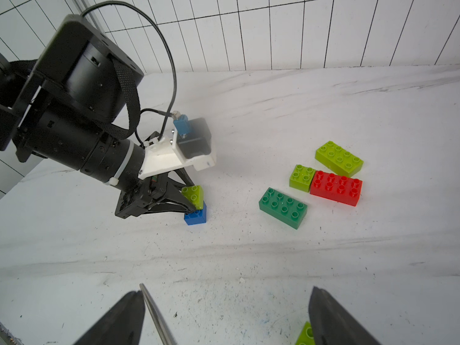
I need to line up with the blue brick at (197, 218). How far sideways? Give it in cm. left: 4.7 centimetres
